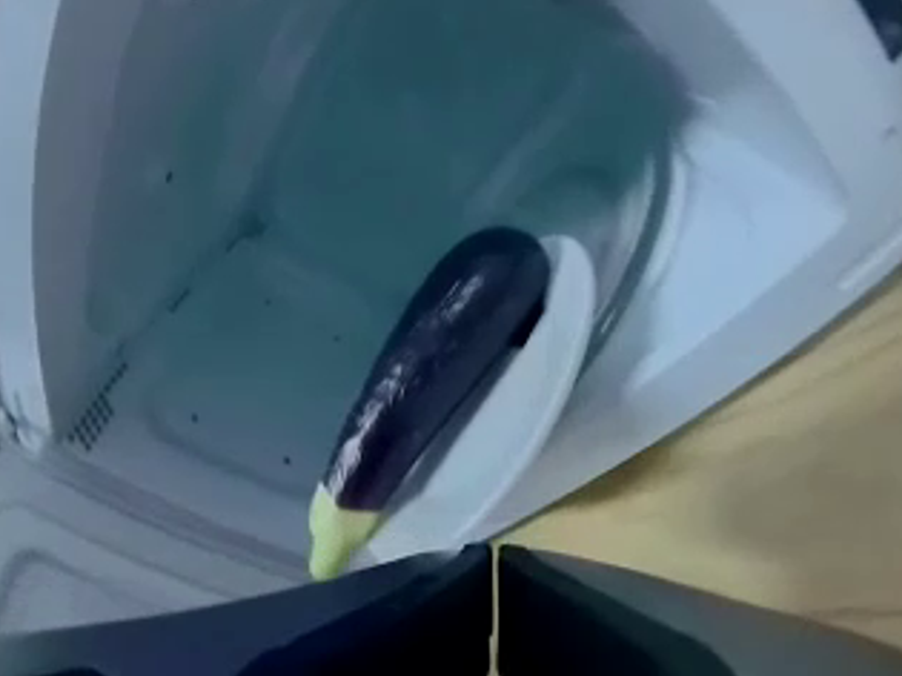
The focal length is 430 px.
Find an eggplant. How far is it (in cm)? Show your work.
Position in the image: (476, 305)
Endpoints: (374, 367), (446, 424)
Size in pixels = sqrt((446 - 374)^2 + (424 - 367)^2) = 92 px
Actual size: about 3.5 cm
Depth = focal length * actual size / size in pixels = 430 * 3.5 / 92 = 16.4 cm
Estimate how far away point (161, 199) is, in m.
0.21
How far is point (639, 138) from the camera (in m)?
0.20
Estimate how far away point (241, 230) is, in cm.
33.6
